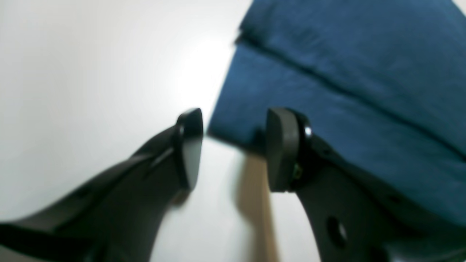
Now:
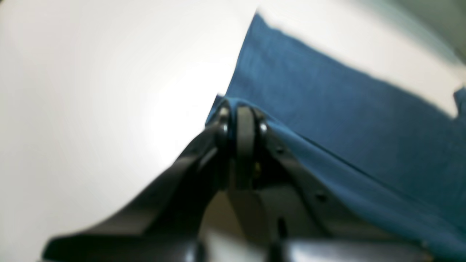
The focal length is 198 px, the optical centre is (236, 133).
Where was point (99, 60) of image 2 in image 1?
out of view
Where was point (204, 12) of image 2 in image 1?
out of view
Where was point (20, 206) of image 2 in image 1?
[27, 67]
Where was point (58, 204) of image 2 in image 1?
[75, 71]
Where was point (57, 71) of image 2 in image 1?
out of view
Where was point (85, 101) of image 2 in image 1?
out of view
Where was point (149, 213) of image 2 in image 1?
on the gripper
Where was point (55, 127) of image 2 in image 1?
out of view
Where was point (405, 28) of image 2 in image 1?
out of view
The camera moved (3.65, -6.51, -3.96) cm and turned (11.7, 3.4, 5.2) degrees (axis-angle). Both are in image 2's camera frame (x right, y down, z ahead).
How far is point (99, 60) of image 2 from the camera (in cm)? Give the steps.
In image 1: out of view, so can't triangulate
Depth by eye ≈ 22.3 cm
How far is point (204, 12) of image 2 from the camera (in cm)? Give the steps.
In image 1: out of view, so can't triangulate
Depth by eye ≈ 30.0 cm
